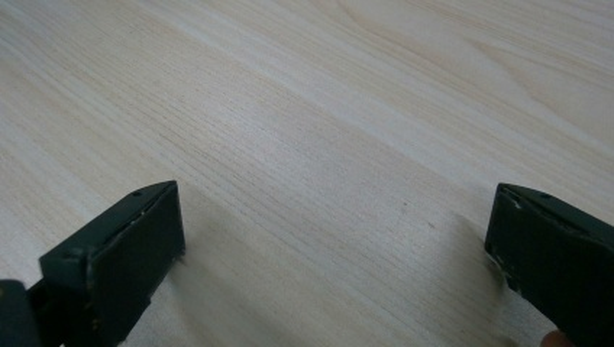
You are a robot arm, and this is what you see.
Q1. Can you measure point (271, 253) to point (235, 262) (cm)?
A1. 1.4 centimeters

Q2. Would you say point (235, 262) sits under 20 centimeters away from the camera? Write 1 for yes and 0 for no.
A2. 1

Q3. How far is it from point (332, 295) over to point (455, 35) (cm)?
A3. 14.3 centimeters

Q4. How far off is point (245, 194) from point (275, 146) (cm)?
A4. 2.5 centimeters

Q5. the depth at point (275, 146) (cm)?
A5. 13.7 centimeters

Q6. I'd like the distance from the camera to point (238, 188). I need it in cm.
A6. 12.9 centimeters

